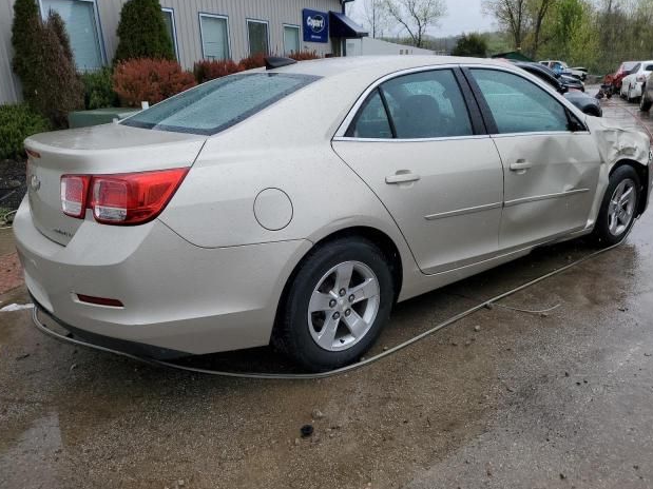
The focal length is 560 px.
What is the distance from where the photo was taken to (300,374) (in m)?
2.95

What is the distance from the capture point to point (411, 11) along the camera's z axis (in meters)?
54.2

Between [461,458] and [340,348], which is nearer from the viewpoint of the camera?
[461,458]

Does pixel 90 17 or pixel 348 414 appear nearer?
pixel 348 414

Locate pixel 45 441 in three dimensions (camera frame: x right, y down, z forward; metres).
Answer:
(-1.26, 0.88, 2.53)

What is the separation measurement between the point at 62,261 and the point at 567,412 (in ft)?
7.72

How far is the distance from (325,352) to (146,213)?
117 centimetres

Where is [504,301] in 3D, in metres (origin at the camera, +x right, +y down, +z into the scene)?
(1.22, 0.39, 3.85)

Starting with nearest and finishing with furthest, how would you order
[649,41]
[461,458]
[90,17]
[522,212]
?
[461,458], [522,212], [90,17], [649,41]

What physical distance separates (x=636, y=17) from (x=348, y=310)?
191 feet

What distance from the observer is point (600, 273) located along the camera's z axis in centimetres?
429

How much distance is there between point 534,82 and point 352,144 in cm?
186

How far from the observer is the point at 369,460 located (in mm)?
2352

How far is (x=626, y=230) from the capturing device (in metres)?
4.90

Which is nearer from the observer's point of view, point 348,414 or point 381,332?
point 348,414

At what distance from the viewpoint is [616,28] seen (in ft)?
164

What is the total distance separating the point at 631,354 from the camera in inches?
122

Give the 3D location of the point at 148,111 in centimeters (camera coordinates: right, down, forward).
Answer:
(-107, -80, 339)

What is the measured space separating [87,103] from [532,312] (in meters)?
8.21

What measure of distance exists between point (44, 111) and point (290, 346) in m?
7.61

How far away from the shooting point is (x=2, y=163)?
25.8 ft

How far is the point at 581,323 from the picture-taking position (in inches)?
138

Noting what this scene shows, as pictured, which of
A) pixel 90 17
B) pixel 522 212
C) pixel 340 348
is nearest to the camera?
pixel 340 348
